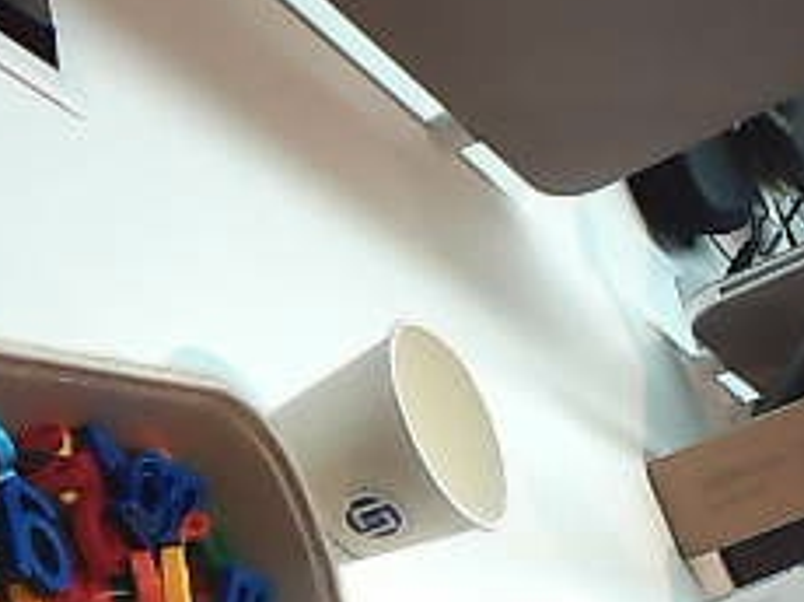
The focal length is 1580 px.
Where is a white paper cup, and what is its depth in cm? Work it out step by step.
Position in the image: (396, 446)
Endpoints: (352, 361), (440, 536)
Apparent span = √((440 - 352)² + (536 - 361)²) = 196 px
True span ≈ 6.3 cm
Depth = focal length · true span / apparent span = 1580 · 6.3 / 196 = 50.8 cm
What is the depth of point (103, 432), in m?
0.448
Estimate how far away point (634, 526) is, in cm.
94.7
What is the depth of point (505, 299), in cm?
88.4
